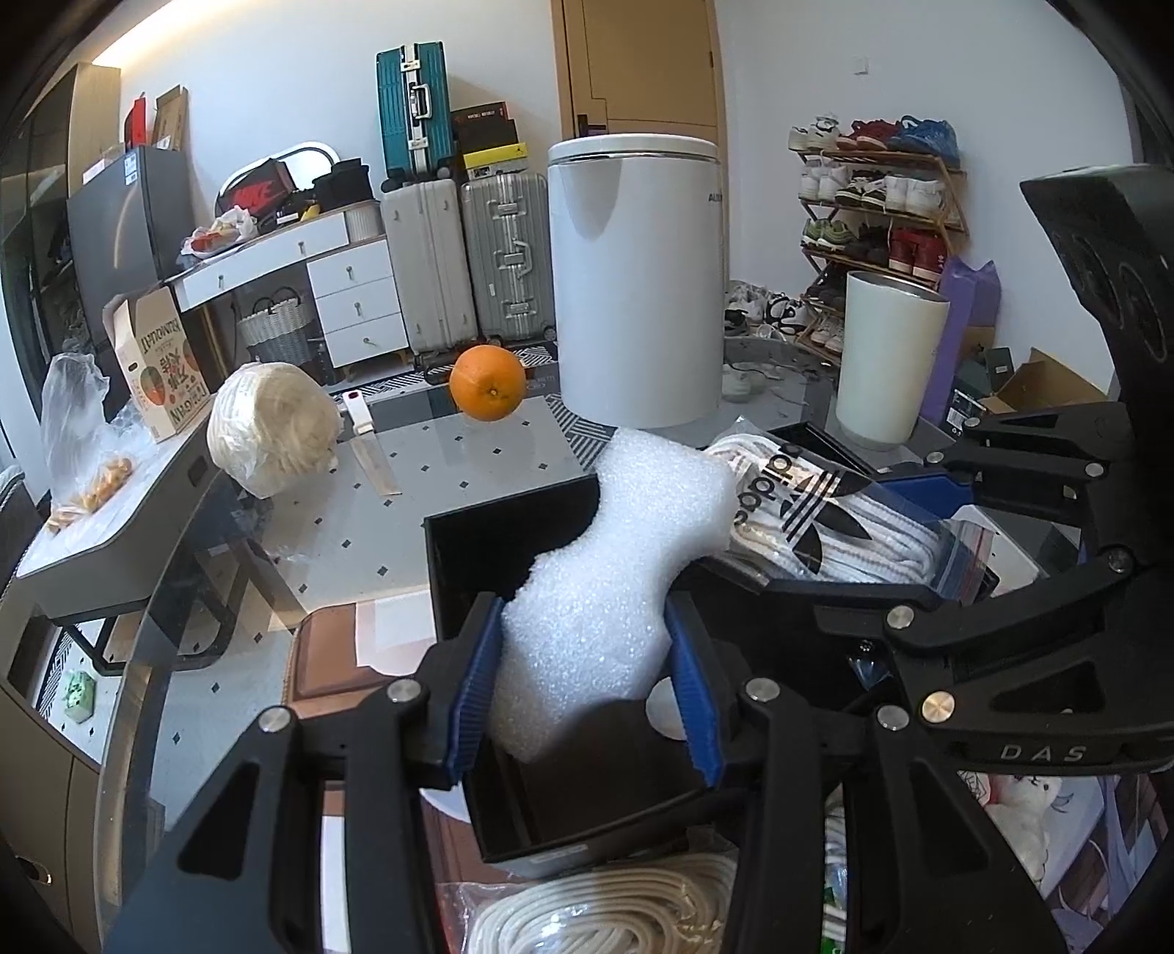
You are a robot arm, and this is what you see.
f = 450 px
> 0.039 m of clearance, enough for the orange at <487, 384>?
No.
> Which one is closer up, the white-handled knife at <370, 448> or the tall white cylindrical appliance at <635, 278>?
tall white cylindrical appliance
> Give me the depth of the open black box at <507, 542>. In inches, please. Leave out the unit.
6.4
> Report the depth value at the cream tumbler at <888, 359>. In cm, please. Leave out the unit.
25.7
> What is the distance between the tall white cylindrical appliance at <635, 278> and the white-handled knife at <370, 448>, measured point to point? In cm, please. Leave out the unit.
25.3
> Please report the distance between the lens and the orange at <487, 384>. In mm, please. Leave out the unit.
338
